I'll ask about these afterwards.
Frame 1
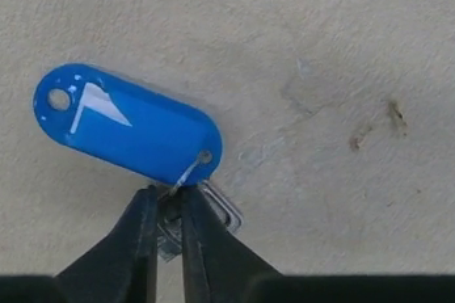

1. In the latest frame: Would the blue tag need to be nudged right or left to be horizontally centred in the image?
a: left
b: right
b
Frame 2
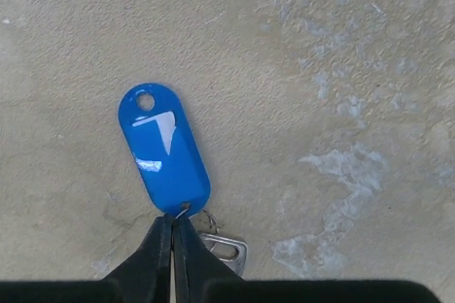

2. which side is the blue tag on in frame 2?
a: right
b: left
b
